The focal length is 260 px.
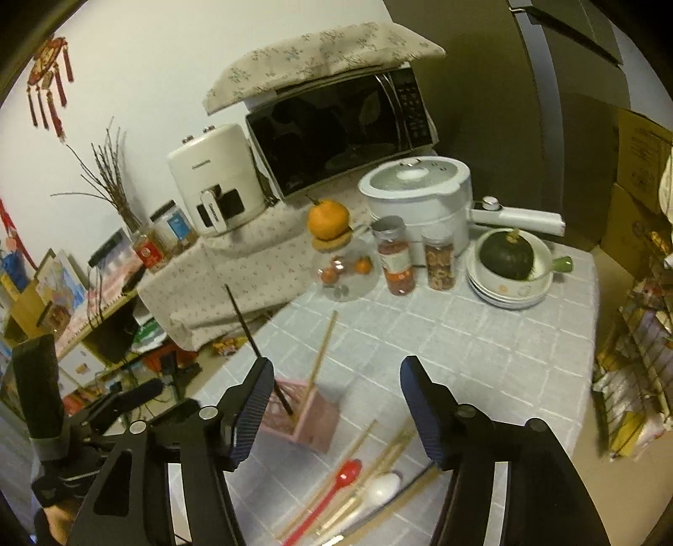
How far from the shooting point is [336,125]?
523mm

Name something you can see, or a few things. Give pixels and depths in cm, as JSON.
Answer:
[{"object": "holder", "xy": [303, 413], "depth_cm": 27.4}]

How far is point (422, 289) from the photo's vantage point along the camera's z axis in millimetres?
490

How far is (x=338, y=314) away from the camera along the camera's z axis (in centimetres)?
51.8

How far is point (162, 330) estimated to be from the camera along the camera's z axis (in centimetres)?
75.5

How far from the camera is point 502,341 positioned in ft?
1.149

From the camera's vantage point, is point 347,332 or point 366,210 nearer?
point 347,332

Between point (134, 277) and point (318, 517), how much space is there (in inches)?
34.33

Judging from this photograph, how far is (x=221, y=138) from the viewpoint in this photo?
530 millimetres

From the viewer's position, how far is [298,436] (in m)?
0.259

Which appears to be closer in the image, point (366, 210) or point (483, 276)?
point (483, 276)

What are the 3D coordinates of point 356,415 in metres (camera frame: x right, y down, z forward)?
(0.027, 0.177, 0.356)

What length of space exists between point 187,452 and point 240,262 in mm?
721

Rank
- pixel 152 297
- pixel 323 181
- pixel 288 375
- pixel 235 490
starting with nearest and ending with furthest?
pixel 235 490 → pixel 288 375 → pixel 323 181 → pixel 152 297

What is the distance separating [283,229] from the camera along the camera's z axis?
69.1 centimetres

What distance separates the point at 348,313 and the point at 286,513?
37.9cm

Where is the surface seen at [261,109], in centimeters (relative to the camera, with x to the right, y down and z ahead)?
(-17.2, -42.0, 45.6)

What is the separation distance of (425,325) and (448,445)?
384mm
